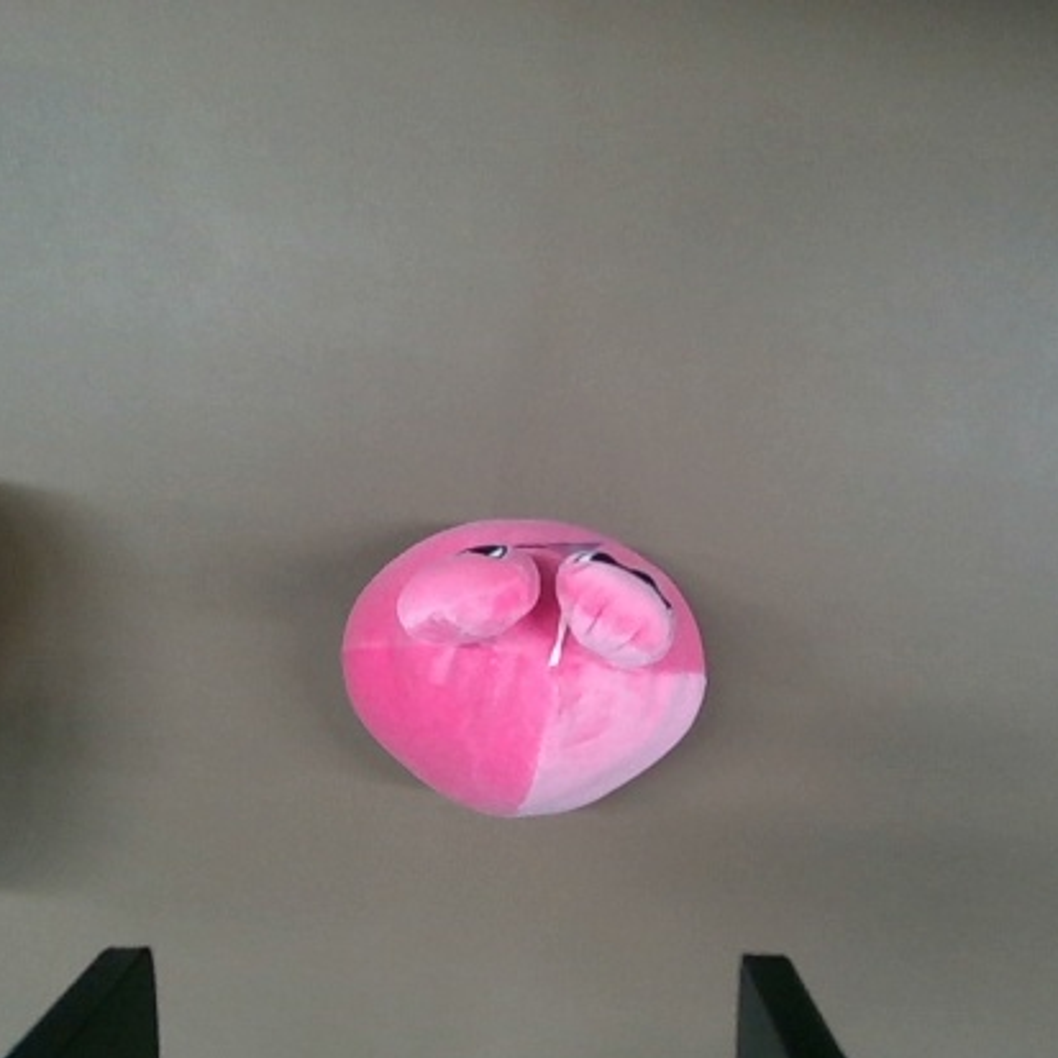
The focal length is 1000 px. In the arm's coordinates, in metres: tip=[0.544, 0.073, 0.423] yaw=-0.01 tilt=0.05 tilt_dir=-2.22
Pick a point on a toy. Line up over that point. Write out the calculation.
Toy: at (523, 667)
Where the gripper would land: (512, 655)
Offset right in the picture: about 0.005 m
Offset up in the picture: about -0.005 m
Picture right, in the arm's axes = (cos(yaw), sin(yaw)) = (cos(-0.01), sin(-0.01)) = (1.000, -0.010)
Picture up, in the arm's axes = (-sin(yaw), cos(yaw)) = (0.010, 1.000)
Move = offset right * picture right + offset up * picture up = 0.005 * (1.000, -0.010) + (-0.005) * (0.010, 1.000) = (0.005, -0.005) m
New position = tip + move = (0.544, 0.073) + (0.005, -0.005) = (0.549, 0.068) m
Length of the move = sqrt(0.005^2 + (-0.005)^2) = 0.007 m
Lined up before moving (within 0.02 m)? 0.007 < 0.02, so yes
